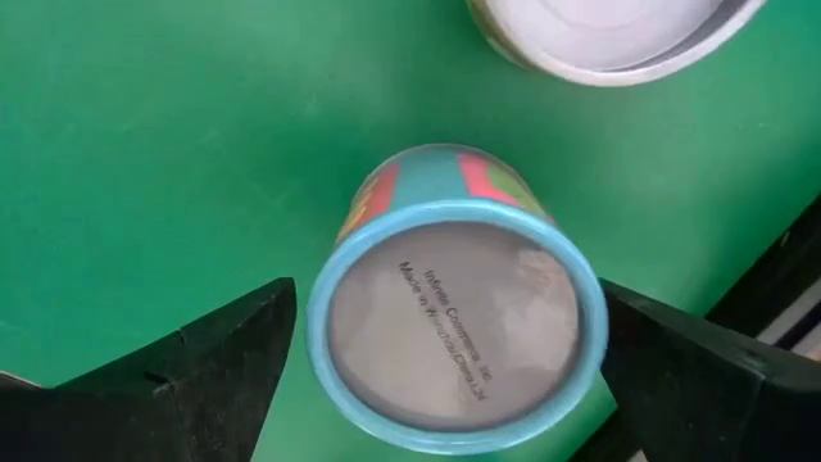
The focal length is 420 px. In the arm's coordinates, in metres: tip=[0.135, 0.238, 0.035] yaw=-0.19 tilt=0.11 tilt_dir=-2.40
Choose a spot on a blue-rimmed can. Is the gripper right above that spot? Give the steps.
Blue-rimmed can: pixel (458, 320)
Going straight down, the gripper lands at: (448, 298)
Error right in the picture ≈ 0.001 m
Error up in the picture ≈ 0.004 m
Picture right, in the arm's axes = (cos(yaw), sin(yaw)) = (cos(-0.19), sin(-0.19)) = (0.982, -0.189)
Picture up, in the arm's axes = (-sin(yaw), cos(yaw)) = (0.189, 0.982)
Move = error right × picture right + error up × picture up = 0.001 × (0.982, -0.189) + 0.004 × (0.189, 0.982) = (0.002, 0.004) m
New position = tip + move = (0.135, 0.238) + (0.002, 0.004) = (0.137, 0.242) m
Length of the move = √(0.002² + 0.004²) = 0.004 m
Lined up (within 0.02 m)? 0.004 < 0.02, so yes
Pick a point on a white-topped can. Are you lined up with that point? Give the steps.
White-topped can: pixel (616, 31)
Going straight down, the gripper lands at: (448, 298)
Error right in the picture ≈ 0.036 m
Error up in the picture ≈ 0.064 m
Picture right, in the arm's axes = (cos(yaw), sin(yaw)) = (cos(-0.19), sin(-0.19)) = (0.982, -0.189)
Picture up, in the arm's axes = (-sin(yaw), cos(yaw)) = (0.189, 0.982)
Move = error right × picture right + error up × picture up = 0.036 × (0.982, -0.189) + 0.064 × (0.189, 0.982) = (0.047, 0.056) m
New position = tip + move = (0.135, 0.238) + (0.047, 0.056) = (0.182, 0.294) m
Length of the move = √(0.047² + 0.056²) = 0.073 m
Lined up (within 0.02 m)? 0.073 ≥ 0.02, so no
